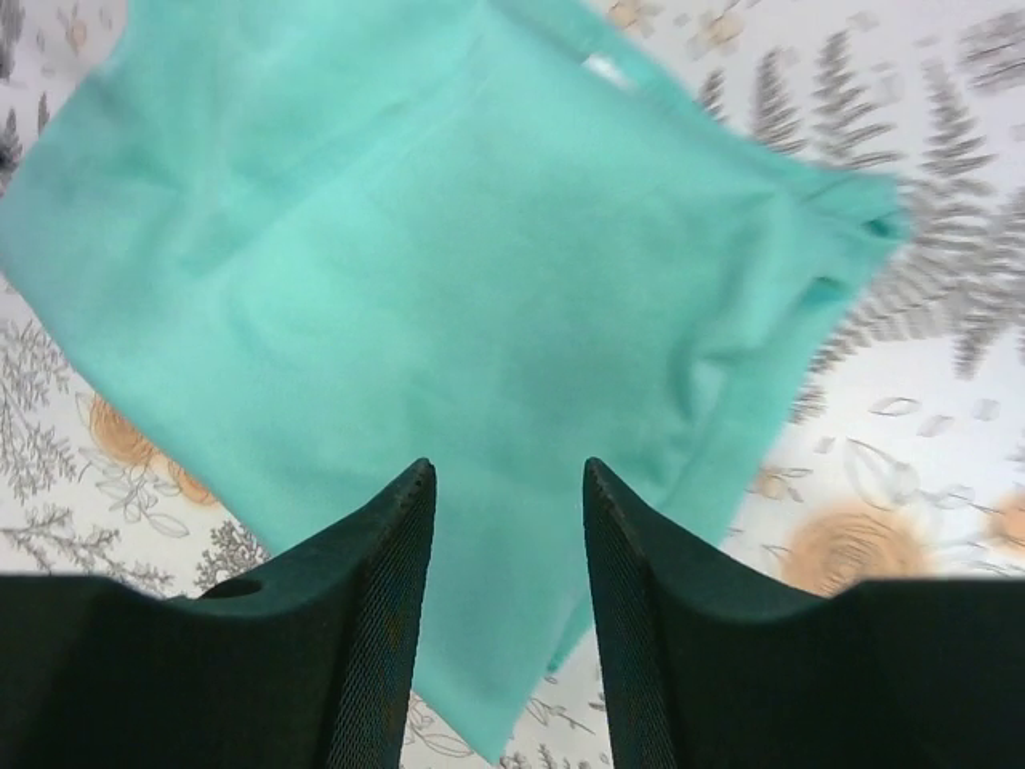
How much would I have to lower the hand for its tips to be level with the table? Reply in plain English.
I'd estimate 3.2 inches.

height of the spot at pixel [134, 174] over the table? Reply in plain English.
Its height is 1.2 inches.

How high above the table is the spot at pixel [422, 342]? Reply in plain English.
Its height is 1.0 inches.

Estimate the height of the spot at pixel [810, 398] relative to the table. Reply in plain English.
It's 0.0 inches up.

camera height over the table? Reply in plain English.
The camera is at 8.8 inches.

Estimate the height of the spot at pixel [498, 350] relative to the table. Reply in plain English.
Its height is 0.9 inches.

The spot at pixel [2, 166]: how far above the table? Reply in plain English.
It's 0.0 inches up.

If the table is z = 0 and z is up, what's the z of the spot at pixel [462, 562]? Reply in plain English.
Its height is 1.0 inches.

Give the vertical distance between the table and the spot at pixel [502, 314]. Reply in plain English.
It's 1.0 inches up.

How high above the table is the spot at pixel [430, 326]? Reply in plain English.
Its height is 1.0 inches.

